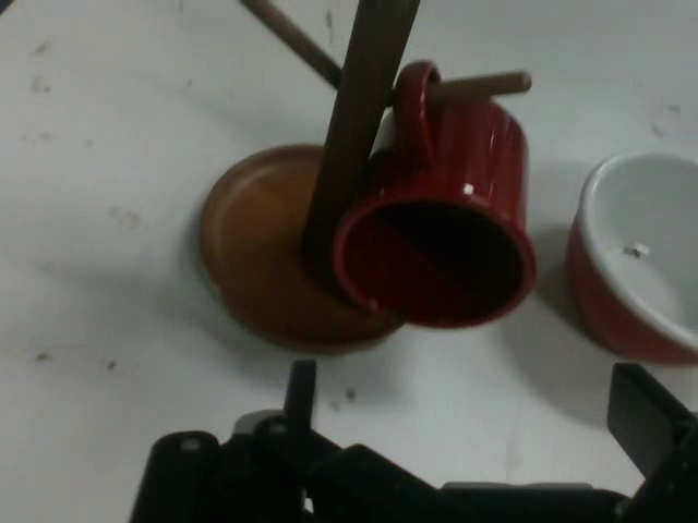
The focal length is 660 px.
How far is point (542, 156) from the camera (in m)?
0.52
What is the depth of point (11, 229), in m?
0.39
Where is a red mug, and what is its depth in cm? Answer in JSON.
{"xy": [434, 250], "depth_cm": 39.1}
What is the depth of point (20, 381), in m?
0.34
